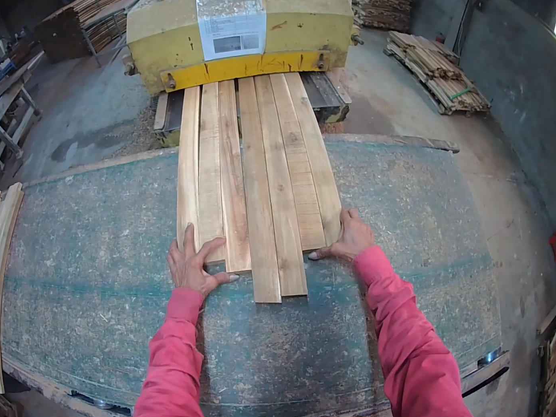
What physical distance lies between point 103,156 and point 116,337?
1811 millimetres

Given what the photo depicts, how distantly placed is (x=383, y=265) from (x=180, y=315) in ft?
1.227

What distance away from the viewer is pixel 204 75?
740 mm

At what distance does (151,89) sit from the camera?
2.365 feet

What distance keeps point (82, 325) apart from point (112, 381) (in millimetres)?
161

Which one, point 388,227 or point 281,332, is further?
point 388,227

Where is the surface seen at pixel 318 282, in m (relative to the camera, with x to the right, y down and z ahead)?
(0.088, 0.156, 0.506)

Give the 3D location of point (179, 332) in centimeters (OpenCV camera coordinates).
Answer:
(-16.1, 20.6, 34.7)

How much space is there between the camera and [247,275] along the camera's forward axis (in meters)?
0.504

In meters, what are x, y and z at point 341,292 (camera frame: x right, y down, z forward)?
(0.139, 0.178, 0.498)

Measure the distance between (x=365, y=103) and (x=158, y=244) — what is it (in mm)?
2127

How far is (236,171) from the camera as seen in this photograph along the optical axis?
598mm

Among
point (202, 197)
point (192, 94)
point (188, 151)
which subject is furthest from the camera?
point (192, 94)

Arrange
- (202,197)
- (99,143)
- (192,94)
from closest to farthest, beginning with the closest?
(202,197)
(192,94)
(99,143)

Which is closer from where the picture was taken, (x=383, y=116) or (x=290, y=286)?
(x=290, y=286)

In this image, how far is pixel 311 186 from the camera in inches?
22.97

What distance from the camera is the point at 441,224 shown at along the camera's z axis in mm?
588

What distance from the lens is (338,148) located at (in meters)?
0.678

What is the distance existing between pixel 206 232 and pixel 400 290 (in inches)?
16.10

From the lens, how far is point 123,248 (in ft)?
1.689

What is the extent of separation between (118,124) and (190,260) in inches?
84.31

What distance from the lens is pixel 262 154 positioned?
2.035 ft

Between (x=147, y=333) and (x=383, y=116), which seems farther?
(x=383, y=116)
